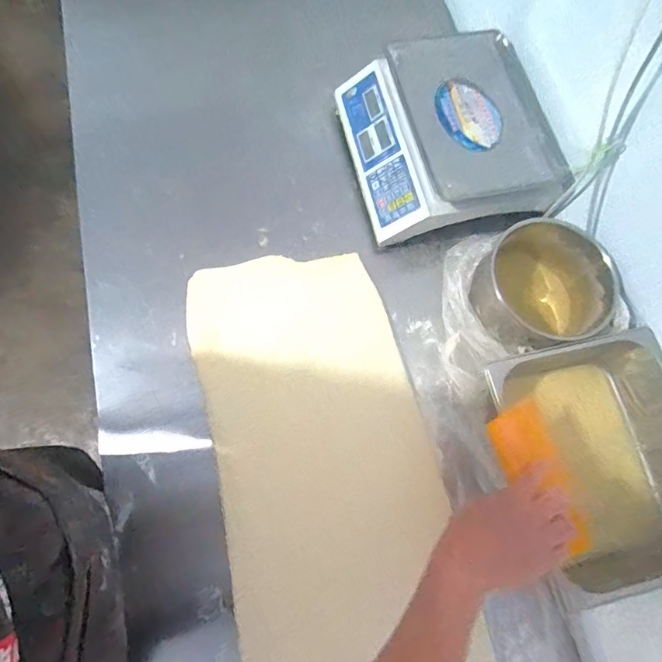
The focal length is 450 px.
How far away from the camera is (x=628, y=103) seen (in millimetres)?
609

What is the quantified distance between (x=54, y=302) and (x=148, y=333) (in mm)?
1098

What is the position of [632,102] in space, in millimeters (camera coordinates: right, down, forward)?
(409, -311, 608)

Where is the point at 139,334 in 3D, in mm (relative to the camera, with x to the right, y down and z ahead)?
(-309, 6, 721)

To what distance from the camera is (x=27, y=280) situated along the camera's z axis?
158.4 cm

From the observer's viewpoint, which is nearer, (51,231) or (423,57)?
(423,57)

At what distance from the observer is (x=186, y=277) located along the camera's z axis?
2.479 ft

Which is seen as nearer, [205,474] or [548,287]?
[205,474]

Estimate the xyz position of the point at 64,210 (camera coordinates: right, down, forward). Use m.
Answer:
(-0.986, -0.444, 1.652)

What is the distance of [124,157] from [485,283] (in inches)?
26.91

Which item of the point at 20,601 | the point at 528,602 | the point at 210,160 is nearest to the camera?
the point at 20,601

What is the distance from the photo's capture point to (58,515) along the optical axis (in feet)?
1.418

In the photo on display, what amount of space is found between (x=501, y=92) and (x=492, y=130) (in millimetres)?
81

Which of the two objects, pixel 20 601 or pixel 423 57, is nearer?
pixel 20 601

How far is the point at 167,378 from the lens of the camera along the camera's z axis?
0.709 metres

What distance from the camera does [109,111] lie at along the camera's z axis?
858mm

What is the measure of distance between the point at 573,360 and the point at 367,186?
451 mm

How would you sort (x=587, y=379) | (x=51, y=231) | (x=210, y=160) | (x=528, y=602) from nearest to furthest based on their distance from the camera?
(x=528, y=602) → (x=587, y=379) → (x=210, y=160) → (x=51, y=231)

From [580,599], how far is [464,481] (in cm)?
19.4

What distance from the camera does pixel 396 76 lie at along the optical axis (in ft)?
2.542

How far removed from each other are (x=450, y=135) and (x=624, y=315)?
0.389 meters

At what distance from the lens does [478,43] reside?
0.785 m

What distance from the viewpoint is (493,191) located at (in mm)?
718
